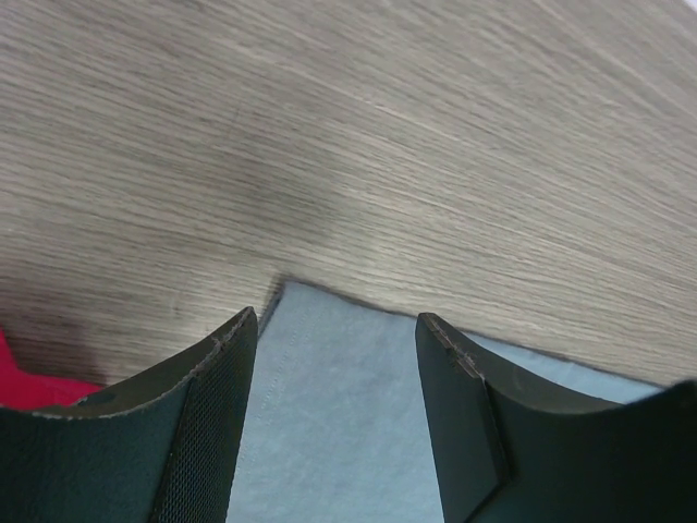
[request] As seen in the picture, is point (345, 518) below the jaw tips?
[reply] Yes.
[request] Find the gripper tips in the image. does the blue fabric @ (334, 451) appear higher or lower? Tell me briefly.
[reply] In the image, the blue fabric @ (334, 451) appears lower than the gripper tips.
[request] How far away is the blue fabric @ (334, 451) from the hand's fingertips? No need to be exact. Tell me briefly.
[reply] Around 11 centimeters to the blue fabric @ (334, 451).
